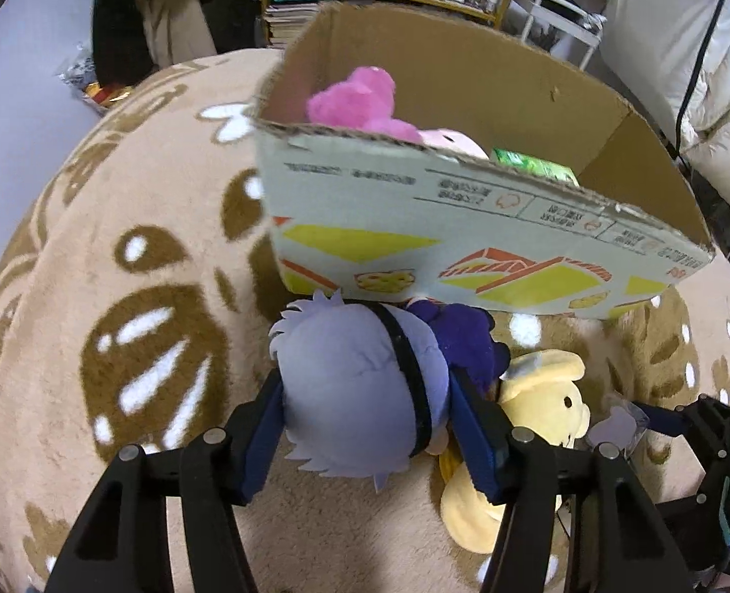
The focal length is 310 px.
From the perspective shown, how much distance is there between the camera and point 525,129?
0.642 feet

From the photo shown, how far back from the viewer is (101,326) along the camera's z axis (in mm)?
142

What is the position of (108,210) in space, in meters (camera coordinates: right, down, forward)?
(-0.194, -0.065, 0.168)

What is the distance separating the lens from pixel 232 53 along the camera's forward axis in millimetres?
308

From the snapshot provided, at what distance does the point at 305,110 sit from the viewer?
0.134 m

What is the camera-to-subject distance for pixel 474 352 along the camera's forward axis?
0.109 meters

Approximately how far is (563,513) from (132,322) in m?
0.290

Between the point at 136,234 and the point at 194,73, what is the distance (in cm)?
28.5

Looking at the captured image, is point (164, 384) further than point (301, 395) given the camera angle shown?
Yes

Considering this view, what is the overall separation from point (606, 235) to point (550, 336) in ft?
0.346

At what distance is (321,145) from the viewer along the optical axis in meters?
0.068

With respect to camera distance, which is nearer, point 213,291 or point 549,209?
point 549,209

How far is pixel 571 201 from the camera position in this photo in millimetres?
78

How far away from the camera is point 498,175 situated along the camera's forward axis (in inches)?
2.89

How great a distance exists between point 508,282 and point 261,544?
0.183 m

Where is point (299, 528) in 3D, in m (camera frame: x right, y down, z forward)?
(-0.033, 0.117, 0.123)
